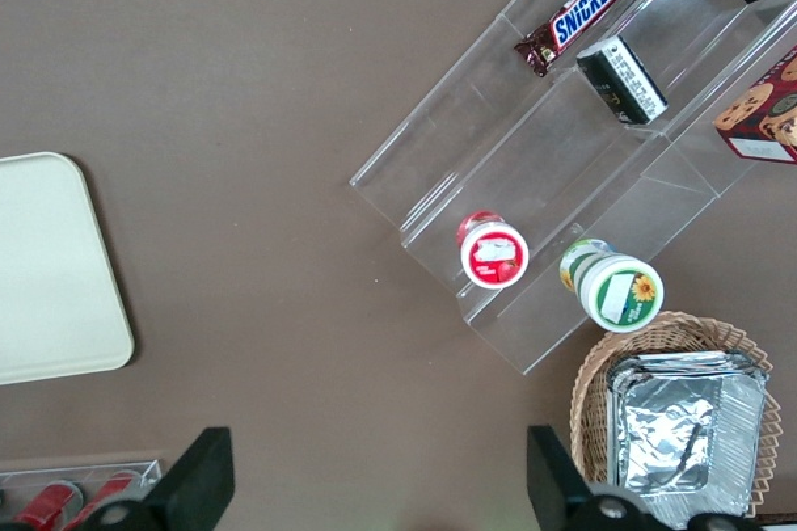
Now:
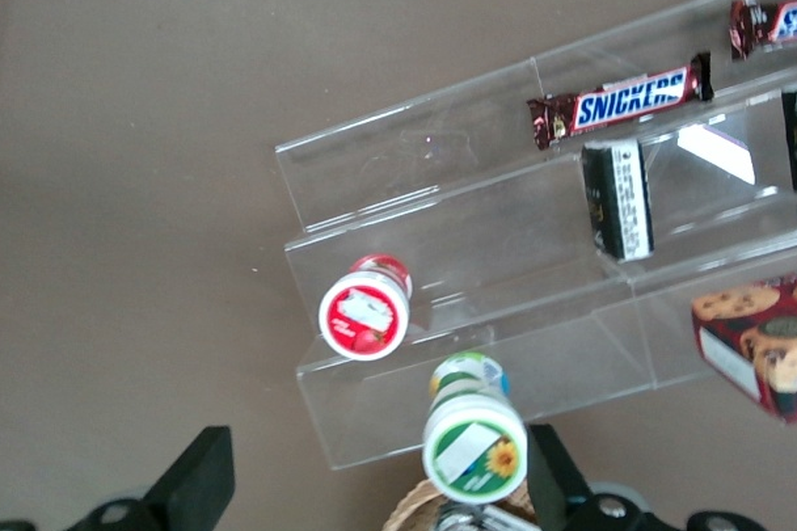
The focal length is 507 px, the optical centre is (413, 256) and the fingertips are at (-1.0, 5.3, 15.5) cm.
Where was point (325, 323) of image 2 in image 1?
[472, 273]
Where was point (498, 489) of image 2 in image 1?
[650, 311]
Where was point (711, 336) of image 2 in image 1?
[739, 138]
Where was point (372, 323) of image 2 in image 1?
[504, 256]
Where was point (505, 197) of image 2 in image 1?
[539, 125]
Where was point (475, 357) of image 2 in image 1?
[582, 243]
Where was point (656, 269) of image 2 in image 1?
[675, 115]
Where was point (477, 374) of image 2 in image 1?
[593, 250]
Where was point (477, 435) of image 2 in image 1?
[619, 282]
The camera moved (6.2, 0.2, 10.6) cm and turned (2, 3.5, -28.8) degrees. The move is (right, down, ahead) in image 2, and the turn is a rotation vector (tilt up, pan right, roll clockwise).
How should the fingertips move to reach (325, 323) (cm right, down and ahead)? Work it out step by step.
Match in image 1: (472, 273)
Lens distortion: small
Without the rotation = (472, 273) rotated by (-2, -3.5, 28.8) degrees = (422, 309)
Parallax in x = 422 - 325 = 97 px
Pixels from centre = 422 - 413 = 9 px
Depth = (focal length · move right - pixels from centre · move ahead) / parallax = (507 · 6.2 - 9 · 10.6) / 97 = (3143.4 - 95.4) / 97 = 3048 / 97 = 31.4 cm
Right of the camera = (x - centre x) · depth / focal length = (325 - 413) · 31.4 / 507 = -5.5 cm
Down from the camera = (y - centre y) · depth / focal length = (323 - 256) · 31.4 / 507 = 4.1 cm
From the fingertips = (right, down, depth) - fingertips = (-5.5, 4.1, 31.4) - (-1.0, 5.3, 15.5) = (-4.5, -1.2, 15.9) cm
If I closed now, would that point be between the fingertips? no
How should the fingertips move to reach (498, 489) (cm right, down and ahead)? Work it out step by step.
Match in image 1: (650, 311)
Lens distortion: small
Without the rotation = (650, 311) rotated by (-2, -3.5, 28.8) degrees = (558, 425)
Parallax in y = 425 - 489 = -64 px
Pixels from centre = 425 - 256 = 169 px
Depth = (focal length · move down - pixels from centre · move ahead) / parallax = (507 · 0.2 - 169 · 10.6) / (-64) = (101.4 - 1791.4) / (-64) = -1690 / (-64) = 26.4 cm
Right of the camera ≈ 4.5 cm
Down from the camera ≈ 12.3 cm
From the fingertips = (right, down, depth) - fingertips = (4.5, 12.3, 26.4) - (-1.0, 5.3, 15.5) = (5.5, 7.0, 10.9) cm
If I closed now, would that point be between the fingertips? no
